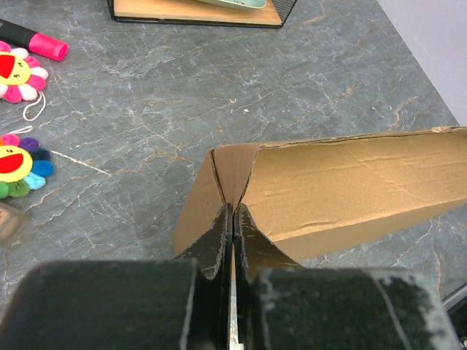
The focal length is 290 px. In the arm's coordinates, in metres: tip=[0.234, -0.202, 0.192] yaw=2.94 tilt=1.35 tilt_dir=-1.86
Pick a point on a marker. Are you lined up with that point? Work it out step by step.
Marker: at (13, 34)
Spot straight below the gripper: (234, 211)
Offset right in the image ~ -0.216 m
Offset up in the image ~ 0.247 m
Image right, in the arm's axes = (cos(yaw), sin(yaw)) = (cos(2.94), sin(2.94)) = (-0.980, 0.200)
Image up, in the arm's axes = (-sin(yaw), cos(yaw)) = (-0.200, -0.980)
Move = offset right * image right + offset up * image up = -0.216 * (-0.980, 0.200) + 0.247 * (-0.200, -0.980) = (0.162, -0.285) m
Goal = tip + move = (0.234, -0.202) + (0.162, -0.285) = (0.396, -0.487) m
Length of the move = sqrt(0.162**2 + (-0.285)**2) = 0.328 m
Lined up (within 0.02 m)? 0.328 >= 0.02, so no
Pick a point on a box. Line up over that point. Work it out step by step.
Box: at (325, 196)
Spot straight below the gripper: (234, 211)
Offset right in the image ~ 0.059 m
Offset up in the image ~ 0.016 m
Image right, in the arm's axes = (cos(yaw), sin(yaw)) = (cos(2.94), sin(2.94)) = (-0.980, 0.200)
Image up, in the arm's axes = (-sin(yaw), cos(yaw)) = (-0.200, -0.980)
Move = offset right * image right + offset up * image up = 0.059 * (-0.980, 0.200) + 0.016 * (-0.200, -0.980) = (-0.061, -0.004) m
Goal = tip + move = (0.234, -0.202) + (-0.061, -0.004) = (0.173, -0.206) m
Length of the move = sqrt((-0.061)**2 + (-0.004)**2) = 0.061 m
Lined up before moving (within 0.02 m)? 0.061 >= 0.02, so no
